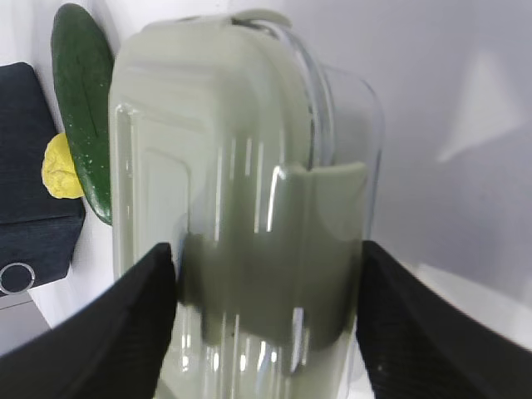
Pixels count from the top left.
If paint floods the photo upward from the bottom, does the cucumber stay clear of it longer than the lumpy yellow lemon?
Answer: Yes.
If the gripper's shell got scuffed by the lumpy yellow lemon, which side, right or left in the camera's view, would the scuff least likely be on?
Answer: Right.
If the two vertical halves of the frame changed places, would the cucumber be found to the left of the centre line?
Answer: No.
